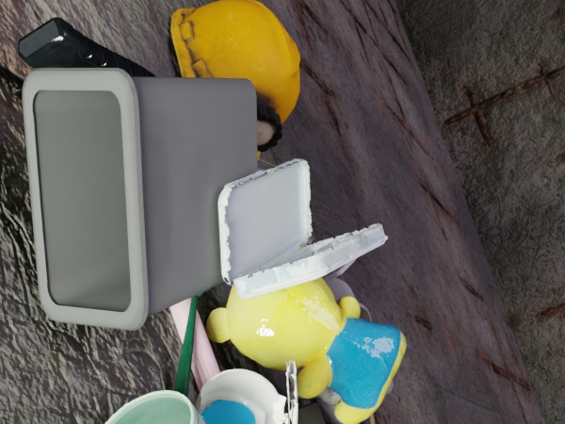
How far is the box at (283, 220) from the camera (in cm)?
82.2
